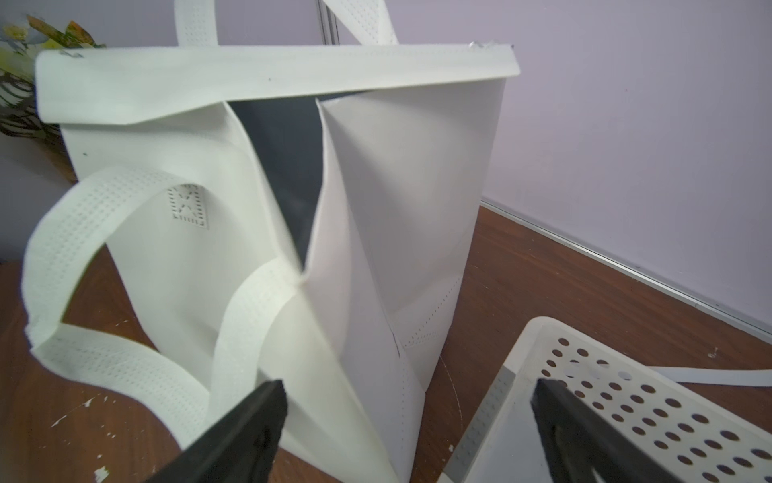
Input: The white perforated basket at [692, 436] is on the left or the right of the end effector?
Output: right
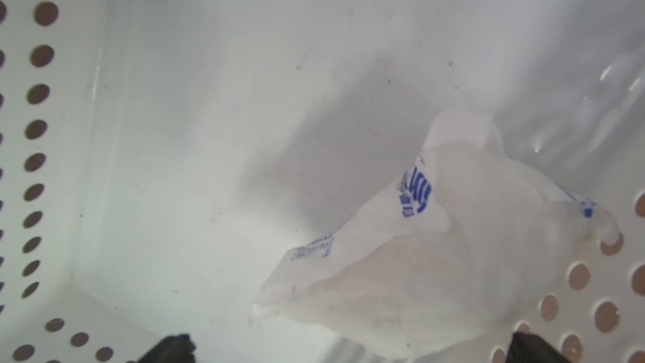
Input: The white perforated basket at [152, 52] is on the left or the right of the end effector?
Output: left
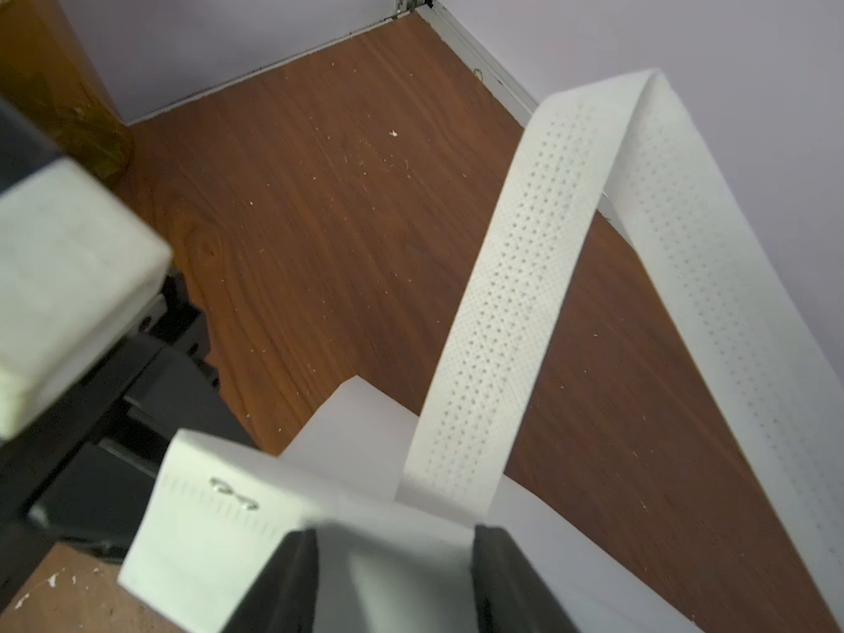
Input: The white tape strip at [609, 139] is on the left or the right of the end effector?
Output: right
